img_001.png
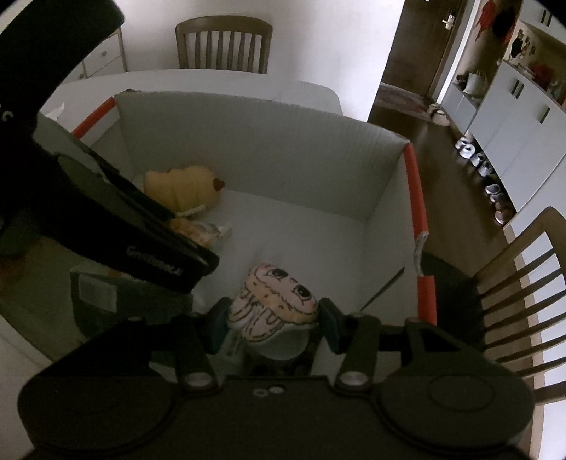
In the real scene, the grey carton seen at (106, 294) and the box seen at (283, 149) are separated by 18 centimeters, point to point.
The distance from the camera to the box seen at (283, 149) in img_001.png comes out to 22 centimeters.
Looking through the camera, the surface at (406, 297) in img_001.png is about 13 centimeters away.
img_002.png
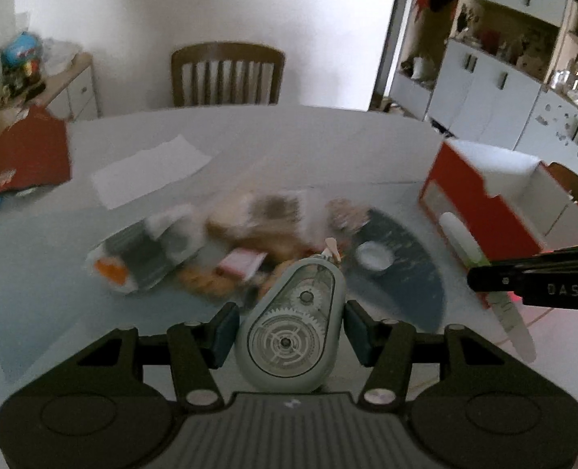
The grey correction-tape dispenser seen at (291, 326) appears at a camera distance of 14 centimeters.
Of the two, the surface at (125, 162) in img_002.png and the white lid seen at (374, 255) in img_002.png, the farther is the surface at (125, 162) in img_002.png.
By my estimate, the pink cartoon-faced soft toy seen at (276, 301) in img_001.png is 13 centimeters from the camera.
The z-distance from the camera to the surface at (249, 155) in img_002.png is 47 centimeters.
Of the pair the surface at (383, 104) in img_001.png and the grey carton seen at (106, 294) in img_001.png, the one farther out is the surface at (383, 104) in img_001.png.
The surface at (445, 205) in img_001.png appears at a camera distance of 145 centimeters.
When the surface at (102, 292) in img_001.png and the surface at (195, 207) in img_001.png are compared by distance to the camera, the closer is the surface at (102, 292) in img_001.png.
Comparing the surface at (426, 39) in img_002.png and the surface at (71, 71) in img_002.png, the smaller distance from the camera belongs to the surface at (71, 71) in img_002.png.
